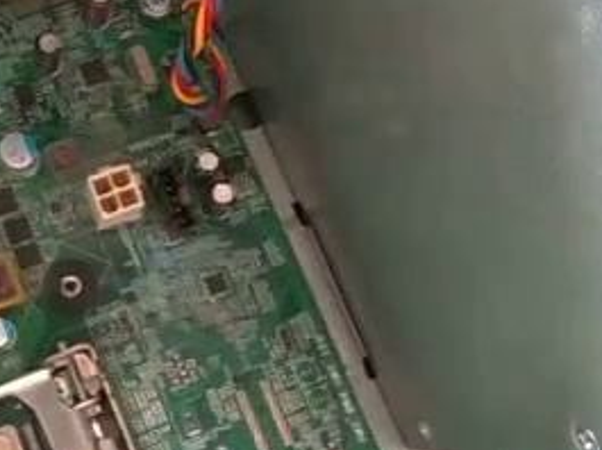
Q1. Checking: how far is the dark metal-framed socket seen at (92, 444) from my camera right now? Give it in cm.
A1. 18.0

Q2. I'd like the distance from the camera to pixel (491, 85). Give it in cm.
A2. 13.1

Q3. How far is the dark metal-framed socket seen at (92, 444) from pixel (491, 85)? Give it in cm.
A3. 10.6

Q4. I'm trying to figure out how much farther back pixel (203, 153) is than pixel (473, 67). Any idea? Give it in cm.
A4. 6.2

Q5. Which is closer: pixel (114, 212), pixel (325, 282)?
A5. pixel (114, 212)

